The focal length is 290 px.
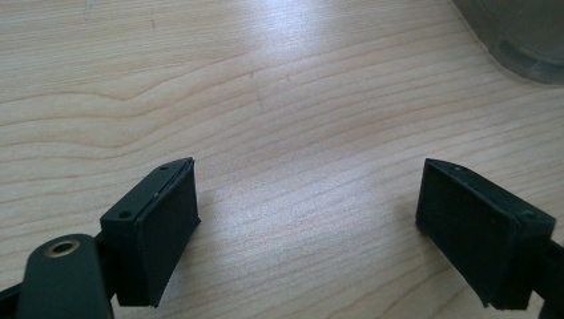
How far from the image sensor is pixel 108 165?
4.39 inches

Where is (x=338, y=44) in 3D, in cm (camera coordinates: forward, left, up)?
(14.4, -2.8, 5.8)

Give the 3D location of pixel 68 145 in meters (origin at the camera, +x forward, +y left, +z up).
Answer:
(0.116, 0.086, 0.006)

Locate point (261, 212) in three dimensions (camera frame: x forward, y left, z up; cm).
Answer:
(10.3, 0.7, -1.9)

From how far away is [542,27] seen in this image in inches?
4.95

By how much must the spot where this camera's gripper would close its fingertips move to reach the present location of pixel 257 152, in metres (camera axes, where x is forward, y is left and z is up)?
(0.001, 0.019, 0.010)

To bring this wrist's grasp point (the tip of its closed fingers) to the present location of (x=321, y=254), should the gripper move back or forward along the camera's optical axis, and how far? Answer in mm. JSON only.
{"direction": "back", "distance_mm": 18}

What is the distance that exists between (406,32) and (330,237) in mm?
115

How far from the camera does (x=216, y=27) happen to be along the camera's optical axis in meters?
0.150

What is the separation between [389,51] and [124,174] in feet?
0.431

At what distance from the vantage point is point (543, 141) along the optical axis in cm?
11.7

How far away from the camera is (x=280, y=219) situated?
10.2cm

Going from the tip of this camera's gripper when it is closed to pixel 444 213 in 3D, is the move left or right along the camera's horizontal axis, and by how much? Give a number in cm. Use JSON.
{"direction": "right", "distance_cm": 3.5}

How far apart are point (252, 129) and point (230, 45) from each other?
0.052m

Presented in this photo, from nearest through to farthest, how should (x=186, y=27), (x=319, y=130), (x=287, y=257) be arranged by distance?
(x=287, y=257) < (x=319, y=130) < (x=186, y=27)

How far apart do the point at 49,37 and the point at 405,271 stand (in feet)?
0.637

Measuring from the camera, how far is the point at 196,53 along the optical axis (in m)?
0.141

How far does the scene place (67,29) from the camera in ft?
0.490

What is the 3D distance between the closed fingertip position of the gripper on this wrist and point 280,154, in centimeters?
1.4

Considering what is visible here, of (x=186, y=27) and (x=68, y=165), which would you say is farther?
(x=186, y=27)

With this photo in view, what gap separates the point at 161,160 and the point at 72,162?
3.5cm

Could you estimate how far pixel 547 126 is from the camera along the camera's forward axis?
0.120 m

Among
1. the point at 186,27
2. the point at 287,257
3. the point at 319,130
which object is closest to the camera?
the point at 287,257

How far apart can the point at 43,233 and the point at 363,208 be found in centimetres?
11.2

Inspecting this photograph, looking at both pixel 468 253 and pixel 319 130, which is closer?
pixel 468 253

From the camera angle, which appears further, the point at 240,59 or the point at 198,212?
the point at 240,59

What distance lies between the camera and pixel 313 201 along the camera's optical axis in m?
0.105
